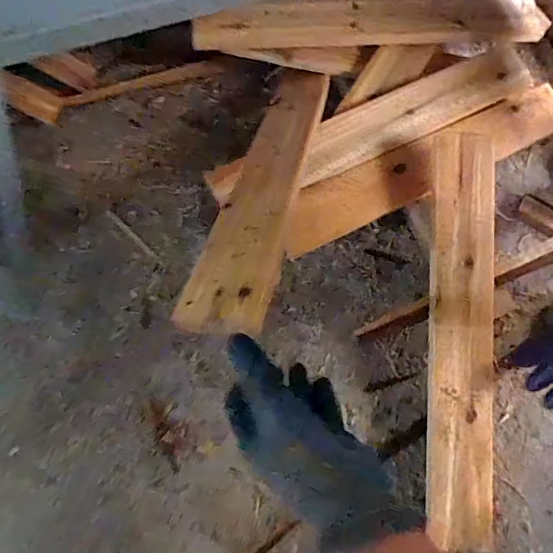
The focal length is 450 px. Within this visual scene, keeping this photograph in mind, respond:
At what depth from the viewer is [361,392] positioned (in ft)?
1.906

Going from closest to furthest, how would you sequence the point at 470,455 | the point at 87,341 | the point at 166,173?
the point at 470,455 < the point at 87,341 < the point at 166,173

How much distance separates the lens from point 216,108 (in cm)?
68.0

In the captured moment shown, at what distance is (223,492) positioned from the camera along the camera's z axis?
0.547 meters

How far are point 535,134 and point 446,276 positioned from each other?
0.989 feet

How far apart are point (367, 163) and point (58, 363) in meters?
0.476

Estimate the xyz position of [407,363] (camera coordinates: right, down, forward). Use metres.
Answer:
(0.174, 0.116, 0.595)

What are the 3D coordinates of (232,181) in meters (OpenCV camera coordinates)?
(-0.053, -0.114, 0.536)

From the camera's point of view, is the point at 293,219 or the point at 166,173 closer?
the point at 293,219

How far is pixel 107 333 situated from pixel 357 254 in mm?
354

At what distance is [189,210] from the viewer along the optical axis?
0.643 m

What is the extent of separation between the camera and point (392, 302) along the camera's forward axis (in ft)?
2.033

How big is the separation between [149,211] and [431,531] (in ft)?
1.781

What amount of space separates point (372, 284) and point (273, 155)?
0.741ft

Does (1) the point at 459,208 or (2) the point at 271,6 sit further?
(2) the point at 271,6

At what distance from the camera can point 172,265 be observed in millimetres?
618

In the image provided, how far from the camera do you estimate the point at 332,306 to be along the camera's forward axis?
0.615m

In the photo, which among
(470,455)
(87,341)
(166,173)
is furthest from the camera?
(166,173)

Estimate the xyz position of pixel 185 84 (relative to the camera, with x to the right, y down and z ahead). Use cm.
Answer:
(-13.9, -29.2, 68.5)

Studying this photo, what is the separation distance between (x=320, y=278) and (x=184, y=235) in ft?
0.656

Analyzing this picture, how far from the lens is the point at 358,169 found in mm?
576

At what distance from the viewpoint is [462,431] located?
0.521 metres

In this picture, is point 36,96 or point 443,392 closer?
point 443,392
